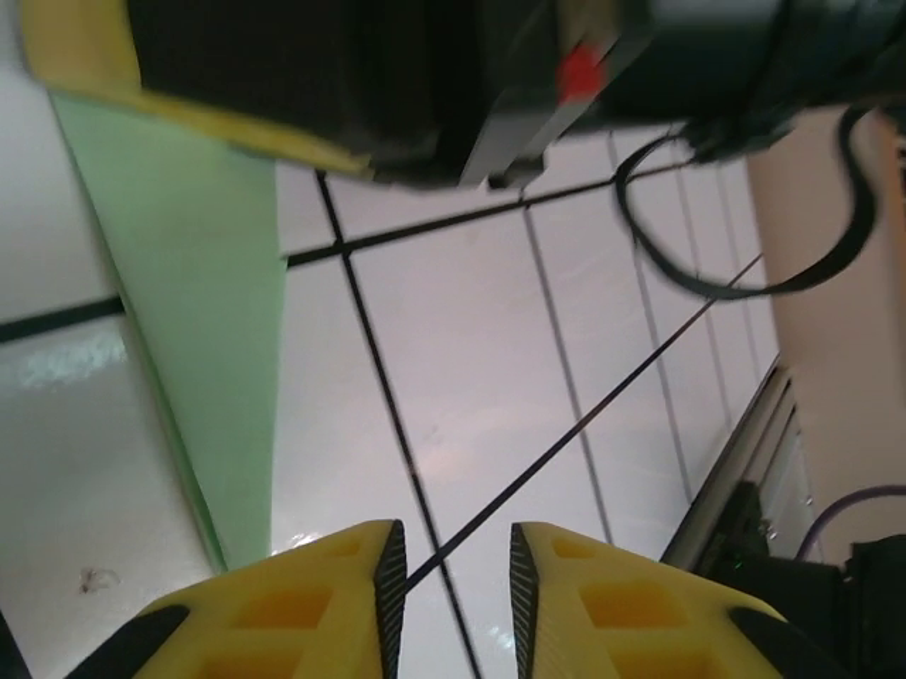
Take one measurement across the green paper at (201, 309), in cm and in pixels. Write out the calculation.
Actual size ≈ 3.8 cm
Endpoints: (139, 331), (285, 281)
Size in the image = √((285 − 139)² + (331 − 281)²) = 154 px
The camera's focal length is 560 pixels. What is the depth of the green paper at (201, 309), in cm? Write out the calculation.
Distance from the camera = focal length × actual size ÷ size in the image = 560 × 3.8 ÷ 154 = 13.8 cm
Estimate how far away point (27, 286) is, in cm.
10.4
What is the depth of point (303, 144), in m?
0.101
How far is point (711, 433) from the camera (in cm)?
38.0
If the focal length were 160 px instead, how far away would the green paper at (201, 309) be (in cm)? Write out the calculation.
Distance from the camera = focal length × actual size ÷ size in the image = 160 × 3.8 ÷ 154 = 3.9 cm
